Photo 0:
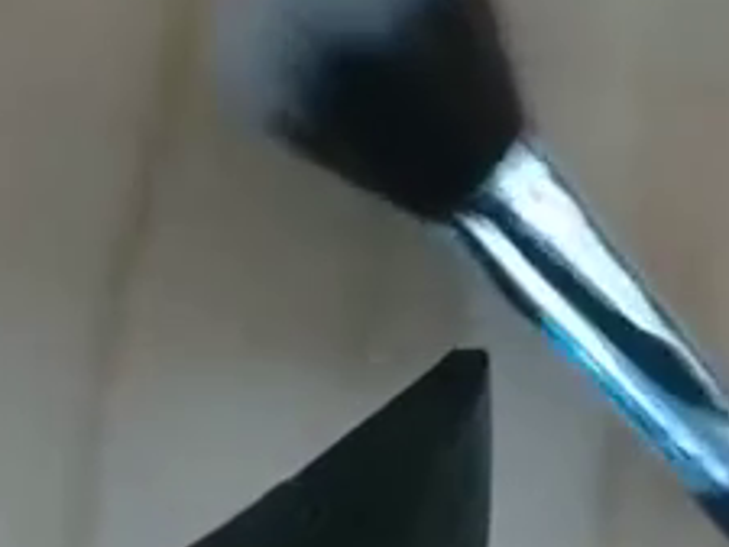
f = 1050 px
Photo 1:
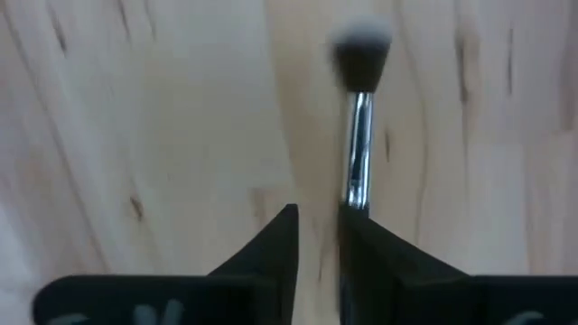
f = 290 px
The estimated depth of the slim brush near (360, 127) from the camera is 0.126 meters.
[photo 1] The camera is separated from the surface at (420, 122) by 0.127 meters.
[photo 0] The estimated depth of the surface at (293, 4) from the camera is 0.095 meters.
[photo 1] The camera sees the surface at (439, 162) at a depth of 0.132 meters.
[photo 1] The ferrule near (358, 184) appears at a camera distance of 0.130 meters.
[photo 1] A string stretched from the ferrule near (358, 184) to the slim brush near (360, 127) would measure 0.025 meters.
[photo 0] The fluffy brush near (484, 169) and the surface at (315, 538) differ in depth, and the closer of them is the surface at (315, 538).
